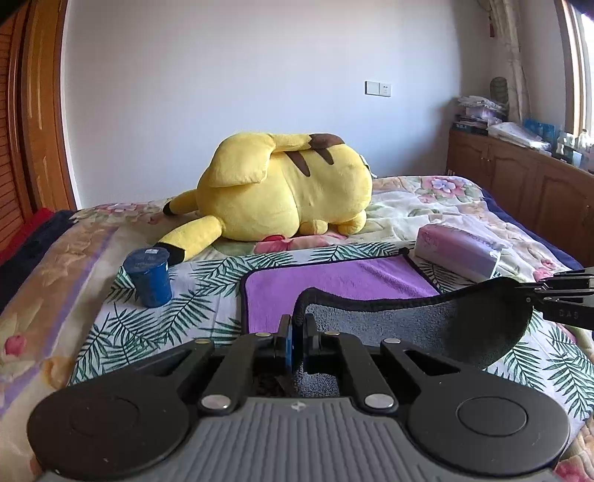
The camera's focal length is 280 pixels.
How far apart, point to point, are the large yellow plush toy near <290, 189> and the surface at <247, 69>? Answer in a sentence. From the large yellow plush toy near <290, 189> to the surface at <247, 69> it is 106.6 cm.
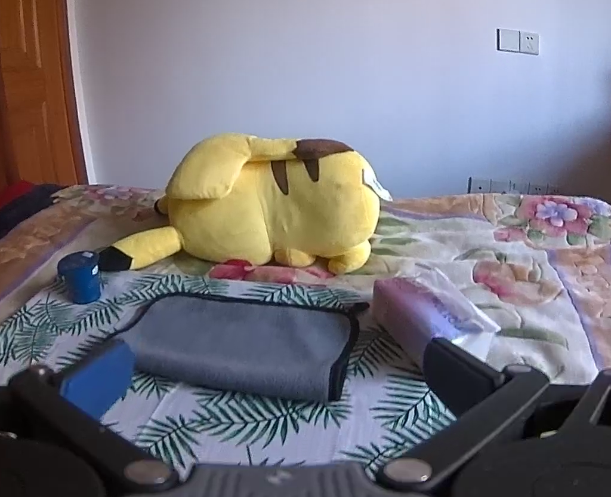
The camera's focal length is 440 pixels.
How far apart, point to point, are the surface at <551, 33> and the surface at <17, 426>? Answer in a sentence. From the surface at <551, 33> to the surface at <17, 426> it is 172.3 cm.
